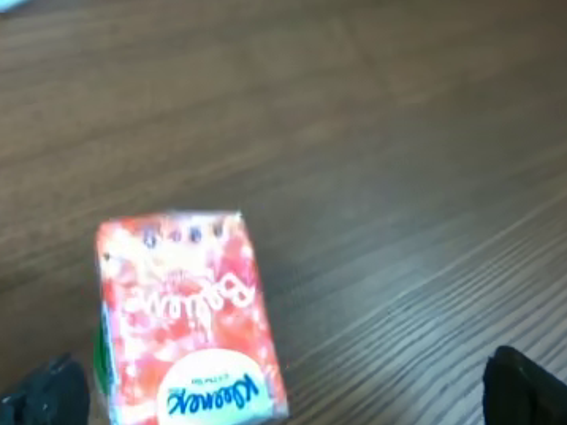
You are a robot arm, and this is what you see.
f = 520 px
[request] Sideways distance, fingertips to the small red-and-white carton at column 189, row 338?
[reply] Left 1.2 inches
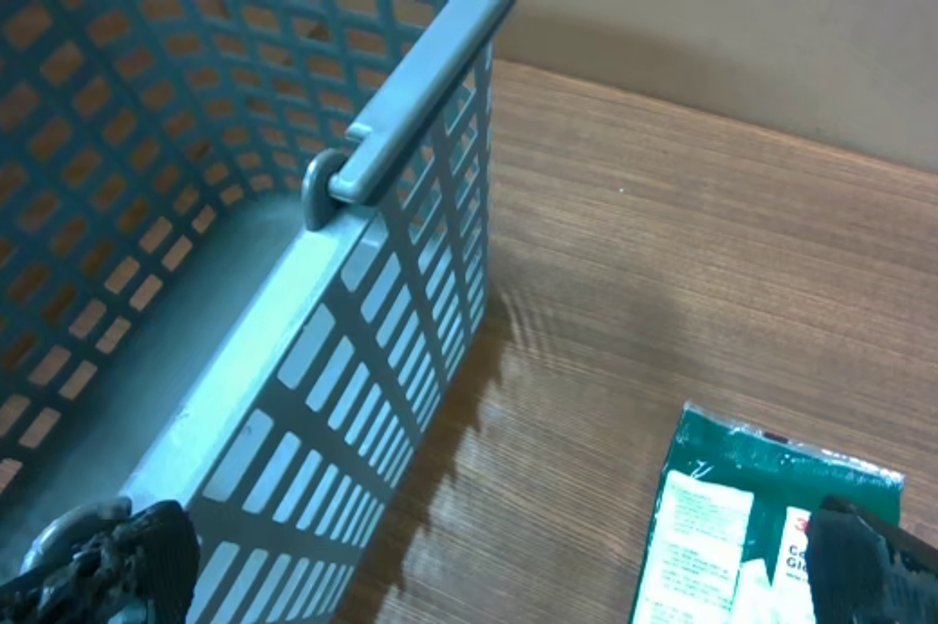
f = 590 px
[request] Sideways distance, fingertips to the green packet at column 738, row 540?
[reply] Right 5.4 inches
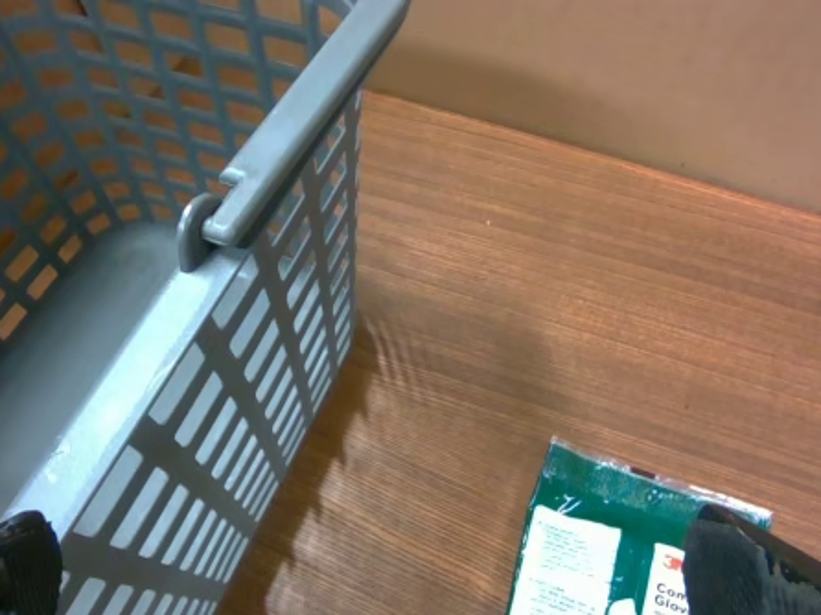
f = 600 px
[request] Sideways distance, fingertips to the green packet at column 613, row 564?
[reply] Right 5.6 inches
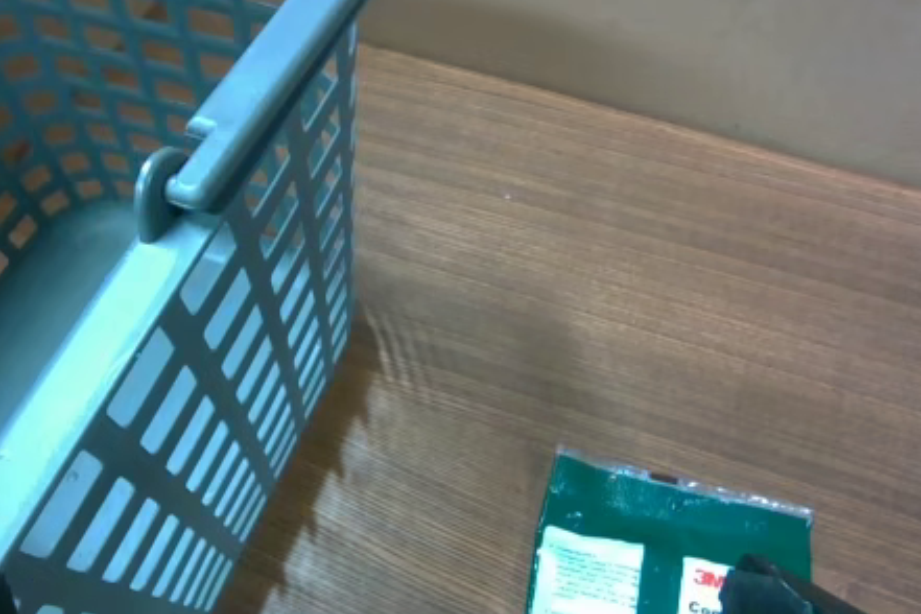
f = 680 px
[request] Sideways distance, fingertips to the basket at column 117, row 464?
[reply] Left 2.6 inches
